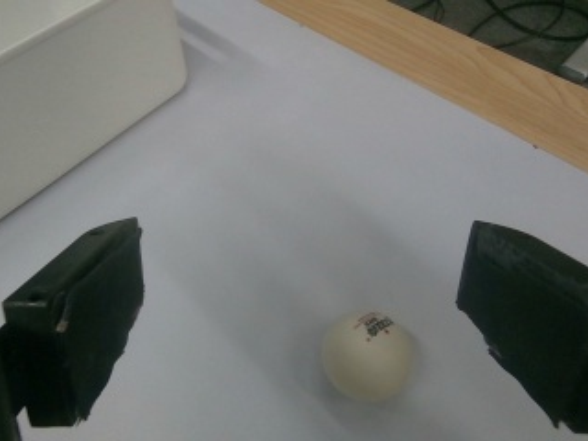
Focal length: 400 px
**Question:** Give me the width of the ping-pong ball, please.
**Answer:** Around 4 cm.

